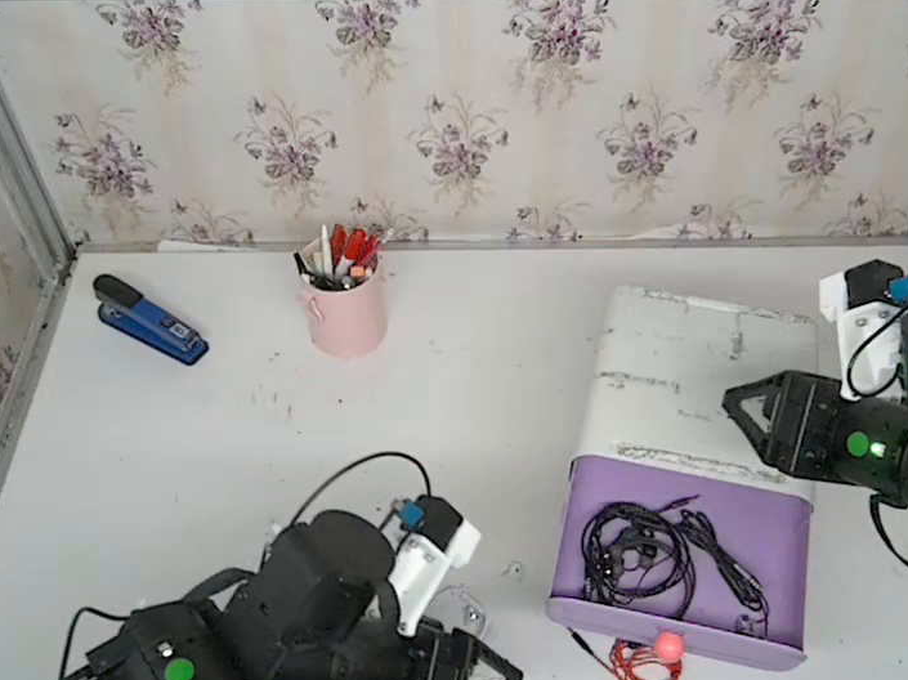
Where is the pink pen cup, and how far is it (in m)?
(343, 325), 1.123 m
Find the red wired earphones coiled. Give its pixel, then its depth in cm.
(652, 671), 88.0 cm
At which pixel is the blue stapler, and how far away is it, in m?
(124, 309), 1.118 m
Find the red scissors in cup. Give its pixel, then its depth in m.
(356, 246), 1.062 m
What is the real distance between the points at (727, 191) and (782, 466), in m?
0.692
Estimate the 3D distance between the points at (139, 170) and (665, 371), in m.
0.725
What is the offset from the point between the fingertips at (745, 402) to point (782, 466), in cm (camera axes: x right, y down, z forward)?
-0.6, 3.3, -10.4
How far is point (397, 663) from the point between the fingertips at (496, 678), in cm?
11.1
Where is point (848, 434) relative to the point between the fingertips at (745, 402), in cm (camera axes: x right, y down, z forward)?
3.2, 1.2, -11.2
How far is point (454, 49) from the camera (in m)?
1.069
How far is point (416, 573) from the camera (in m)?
0.646
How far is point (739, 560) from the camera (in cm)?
77.1
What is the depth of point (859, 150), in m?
1.175
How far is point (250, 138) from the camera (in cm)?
114.4
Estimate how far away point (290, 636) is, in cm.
53.0
